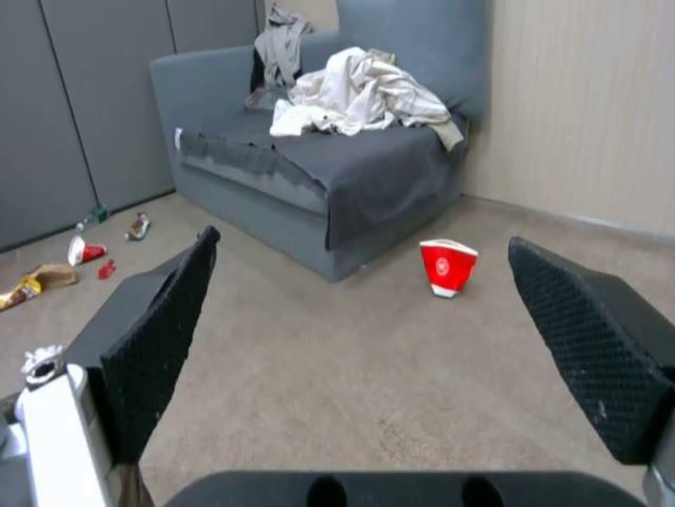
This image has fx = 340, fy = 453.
Measured across, the red-and-white paper bowl @ x=448, y=265 comes to 5.2 inches.
The red-and-white paper bowl @ x=448, y=265 sits 35.8 inches from the camera.
